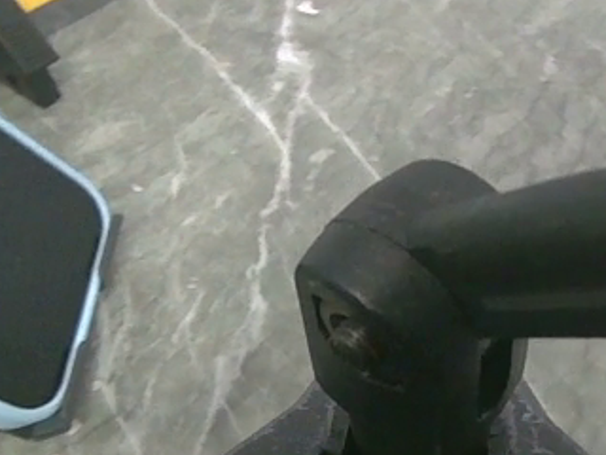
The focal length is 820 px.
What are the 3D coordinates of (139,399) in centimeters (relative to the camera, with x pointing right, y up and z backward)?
(-4.4, -4.8, -23.7)

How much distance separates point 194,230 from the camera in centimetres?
27.6

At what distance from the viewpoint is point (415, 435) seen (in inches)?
3.60

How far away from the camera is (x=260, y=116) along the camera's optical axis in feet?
1.018

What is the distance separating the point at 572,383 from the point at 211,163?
0.144 metres

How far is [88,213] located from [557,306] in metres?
0.198

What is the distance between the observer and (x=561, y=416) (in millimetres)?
225

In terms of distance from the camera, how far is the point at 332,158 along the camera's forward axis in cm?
29.5

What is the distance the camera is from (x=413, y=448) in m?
0.094

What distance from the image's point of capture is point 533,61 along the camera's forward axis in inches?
12.91

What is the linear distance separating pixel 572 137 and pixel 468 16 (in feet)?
0.265

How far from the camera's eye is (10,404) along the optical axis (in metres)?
0.208

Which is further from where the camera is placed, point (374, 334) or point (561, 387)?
point (561, 387)

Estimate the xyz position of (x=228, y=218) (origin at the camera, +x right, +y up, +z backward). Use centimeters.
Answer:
(-2.3, 0.2, -27.9)

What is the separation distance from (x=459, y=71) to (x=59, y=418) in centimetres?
19.3

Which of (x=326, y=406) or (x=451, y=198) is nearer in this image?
(x=451, y=198)

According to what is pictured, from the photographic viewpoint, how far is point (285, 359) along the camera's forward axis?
0.243 meters

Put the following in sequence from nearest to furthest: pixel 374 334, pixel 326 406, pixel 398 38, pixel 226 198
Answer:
pixel 374 334 → pixel 326 406 → pixel 226 198 → pixel 398 38

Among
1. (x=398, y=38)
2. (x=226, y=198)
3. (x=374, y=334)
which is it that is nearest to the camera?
(x=374, y=334)

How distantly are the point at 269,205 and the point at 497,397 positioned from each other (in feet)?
0.629

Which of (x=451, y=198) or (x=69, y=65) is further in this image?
(x=69, y=65)

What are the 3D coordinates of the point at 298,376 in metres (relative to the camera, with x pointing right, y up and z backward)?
(0.000, -0.043, -0.239)

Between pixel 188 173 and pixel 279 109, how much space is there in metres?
0.044
